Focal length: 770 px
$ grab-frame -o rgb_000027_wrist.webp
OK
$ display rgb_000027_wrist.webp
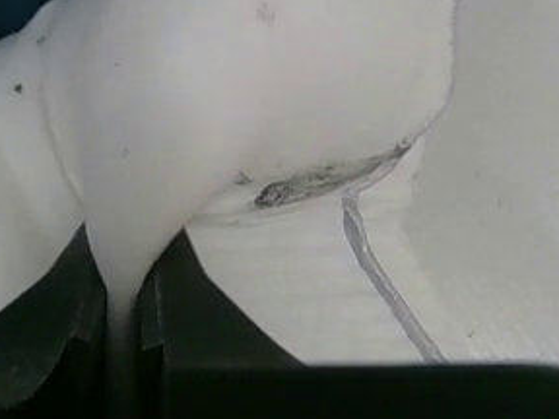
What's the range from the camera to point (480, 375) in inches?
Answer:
1.4 in
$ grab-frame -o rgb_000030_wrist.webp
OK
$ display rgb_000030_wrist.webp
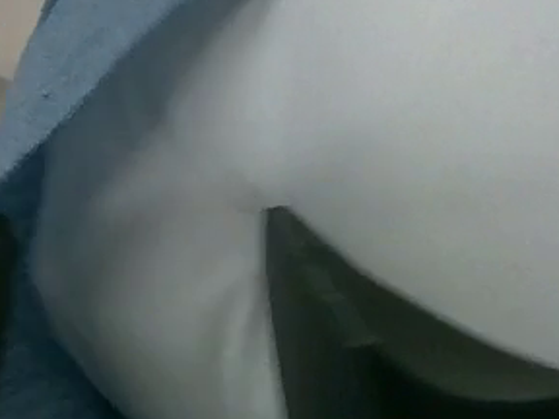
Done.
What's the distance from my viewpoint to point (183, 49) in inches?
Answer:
5.9 in
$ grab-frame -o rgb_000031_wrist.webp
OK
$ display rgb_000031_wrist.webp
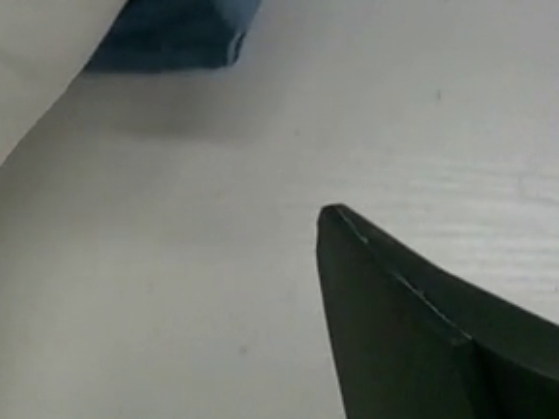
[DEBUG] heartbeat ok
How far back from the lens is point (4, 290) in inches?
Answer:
12.4 in
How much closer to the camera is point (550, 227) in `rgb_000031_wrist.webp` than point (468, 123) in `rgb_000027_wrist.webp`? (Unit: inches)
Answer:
2.1 in
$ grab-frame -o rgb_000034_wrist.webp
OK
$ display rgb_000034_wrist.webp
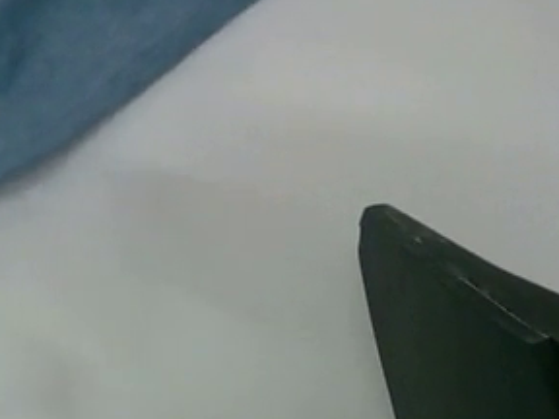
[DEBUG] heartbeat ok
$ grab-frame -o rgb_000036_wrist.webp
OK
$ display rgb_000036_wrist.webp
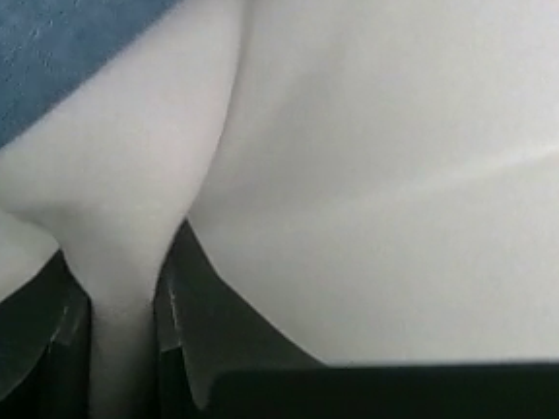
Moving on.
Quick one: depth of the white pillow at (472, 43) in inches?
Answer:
5.3 in
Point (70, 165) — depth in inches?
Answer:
4.9 in
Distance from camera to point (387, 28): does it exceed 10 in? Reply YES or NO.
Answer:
NO
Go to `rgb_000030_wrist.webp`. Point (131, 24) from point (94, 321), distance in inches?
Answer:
2.3 in
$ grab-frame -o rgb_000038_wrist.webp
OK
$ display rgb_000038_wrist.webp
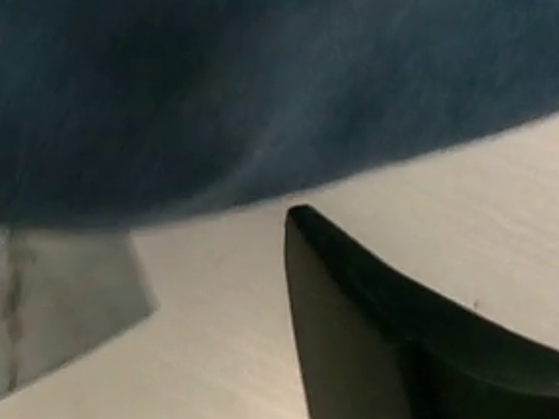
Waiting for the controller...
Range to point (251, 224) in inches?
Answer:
8.8 in
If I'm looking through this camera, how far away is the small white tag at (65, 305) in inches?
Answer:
9.0 in
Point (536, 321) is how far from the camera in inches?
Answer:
8.8 in
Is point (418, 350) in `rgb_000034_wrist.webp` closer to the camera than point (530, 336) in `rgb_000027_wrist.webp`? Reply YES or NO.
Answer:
YES
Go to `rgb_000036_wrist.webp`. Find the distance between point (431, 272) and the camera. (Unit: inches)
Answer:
5.6 in
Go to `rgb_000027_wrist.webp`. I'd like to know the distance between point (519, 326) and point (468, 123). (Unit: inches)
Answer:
3.6 in
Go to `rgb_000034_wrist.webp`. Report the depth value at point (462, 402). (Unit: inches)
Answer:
4.2 in
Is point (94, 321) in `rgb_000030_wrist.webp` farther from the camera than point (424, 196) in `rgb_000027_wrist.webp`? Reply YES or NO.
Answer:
NO
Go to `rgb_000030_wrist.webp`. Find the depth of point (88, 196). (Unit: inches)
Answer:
6.0 in
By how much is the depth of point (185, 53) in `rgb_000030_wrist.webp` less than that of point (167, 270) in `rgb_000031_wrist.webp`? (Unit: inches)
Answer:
6.4 in
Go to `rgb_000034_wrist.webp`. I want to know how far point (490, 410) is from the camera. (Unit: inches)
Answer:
3.8 in
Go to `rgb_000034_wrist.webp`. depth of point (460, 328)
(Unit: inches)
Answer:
4.2 in
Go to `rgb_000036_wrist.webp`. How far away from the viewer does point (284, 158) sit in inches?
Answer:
5.5 in
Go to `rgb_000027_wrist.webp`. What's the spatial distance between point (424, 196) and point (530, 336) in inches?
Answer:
2.8 in
